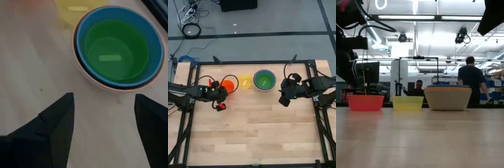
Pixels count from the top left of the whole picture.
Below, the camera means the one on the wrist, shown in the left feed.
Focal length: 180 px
Query: quick check: the green bowl at (116, 49) or the blue bowl at (157, 44) closer to cam?
Result: Looks like the blue bowl.
Query: For my lab report, what is the width of the blue bowl at (157, 44)?
Result: Best guess: 0.152 m.
